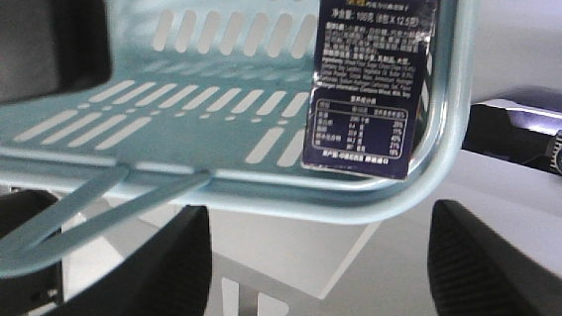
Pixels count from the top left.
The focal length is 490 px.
Lateral offset, tool tip to the basket seen at (199, 63)?
a) 8.4 cm right
b) 8.4 cm left
Answer: b
What's the remaining forward stroke to the basket seen at (199, 63)?
a) 35.4 cm
b) 17.3 cm
c) 24.7 cm
d) 50.7 cm
Answer: c
